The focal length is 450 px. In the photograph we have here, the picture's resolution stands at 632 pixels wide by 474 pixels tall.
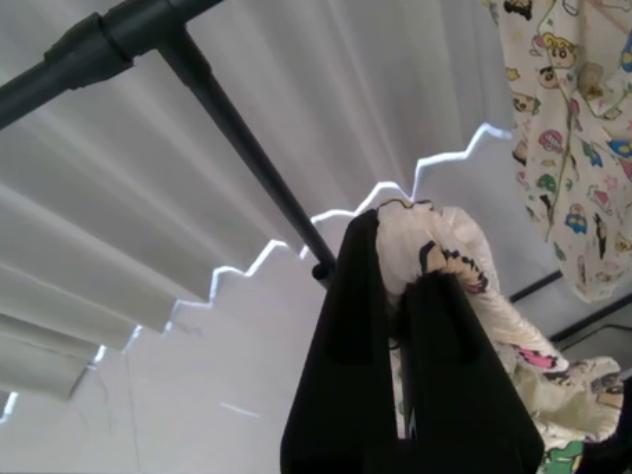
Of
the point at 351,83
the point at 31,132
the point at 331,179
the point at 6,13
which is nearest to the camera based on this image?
the point at 6,13

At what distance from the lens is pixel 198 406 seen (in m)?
1.396

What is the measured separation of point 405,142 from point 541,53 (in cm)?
85.0

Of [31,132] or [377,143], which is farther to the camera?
[377,143]

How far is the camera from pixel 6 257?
1105mm

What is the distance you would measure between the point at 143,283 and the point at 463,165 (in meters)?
1.089

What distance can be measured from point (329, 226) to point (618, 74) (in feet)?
3.777

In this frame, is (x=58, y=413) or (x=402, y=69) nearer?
(x=402, y=69)

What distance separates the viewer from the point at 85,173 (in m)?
1.053

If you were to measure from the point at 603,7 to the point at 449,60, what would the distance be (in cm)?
79.6

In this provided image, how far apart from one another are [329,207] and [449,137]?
452 mm

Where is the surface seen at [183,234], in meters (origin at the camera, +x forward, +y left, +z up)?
(1.346, 0.385, 0.005)

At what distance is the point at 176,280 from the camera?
142.6cm

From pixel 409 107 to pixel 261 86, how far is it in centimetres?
44.3

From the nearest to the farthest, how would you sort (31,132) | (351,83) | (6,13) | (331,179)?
(6,13) < (31,132) < (351,83) < (331,179)

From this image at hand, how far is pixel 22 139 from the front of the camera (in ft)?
3.051

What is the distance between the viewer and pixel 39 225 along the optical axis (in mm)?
1088

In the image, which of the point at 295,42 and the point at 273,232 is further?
the point at 273,232

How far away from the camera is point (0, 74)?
0.819 m

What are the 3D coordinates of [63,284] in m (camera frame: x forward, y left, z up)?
(1.242, 0.677, -0.129)

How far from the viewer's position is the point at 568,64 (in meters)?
0.463

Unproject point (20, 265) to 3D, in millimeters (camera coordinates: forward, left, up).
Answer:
(1138, 724, -70)

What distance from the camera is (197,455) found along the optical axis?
1326mm
